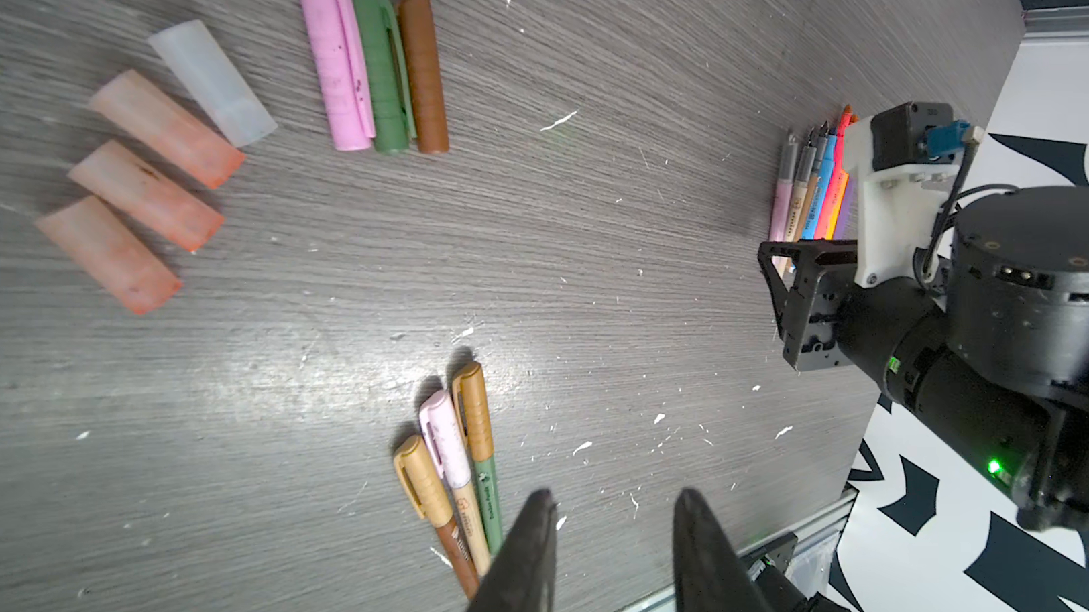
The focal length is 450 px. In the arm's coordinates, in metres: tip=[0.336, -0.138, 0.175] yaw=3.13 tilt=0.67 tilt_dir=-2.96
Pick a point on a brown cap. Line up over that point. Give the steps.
Brown cap: pixel (414, 466)
Spot straight below the gripper: (402, 281)
Gap right in the image ~ -0.010 m (as if seen from straight overhead; perspective puts the point's pixel right of the landing spot)
Gap up in the image ~ -0.092 m
Image right, in the arm's axes = (cos(yaw), sin(yaw)) = (cos(3.13), sin(3.13)) = (-1.000, 0.012)
Image up, in the arm's axes = (-sin(yaw), cos(yaw)) = (-0.012, -1.000)
Move = gap right * image right + gap up * image up = -0.010 * (-1.000, 0.012) + (-0.092) * (-0.012, -1.000) = (0.011, 0.092) m
New position = tip + move = (0.336, -0.138) + (0.011, 0.092) = (0.347, -0.046) m
Distance to move = sqrt(0.011**2 + 0.092**2) = 0.093 m
Lined up already (within 0.02 m)? 0.093 >= 0.02, so no
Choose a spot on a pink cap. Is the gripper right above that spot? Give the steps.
Pink cap: pixel (83, 228)
Spot straight below the gripper: (402, 281)
Gap right in the image ~ -0.092 m
Gap up in the image ~ 0.043 m
Image right, in the arm's axes = (cos(yaw), sin(yaw)) = (cos(3.13), sin(3.13)) = (-1.000, 0.012)
Image up, in the arm's axes = (-sin(yaw), cos(yaw)) = (-0.012, -1.000)
Move = gap right * image right + gap up * image up = -0.092 * (-1.000, 0.012) + 0.043 * (-0.012, -1.000) = (0.091, -0.044) m
New position = tip + move = (0.336, -0.138) + (0.091, -0.044) = (0.427, -0.182) m
Distance to move = sqrt(0.091**2 + (-0.044)**2) = 0.101 m
Lined up (within 0.02 m)? 0.101 >= 0.02, so no
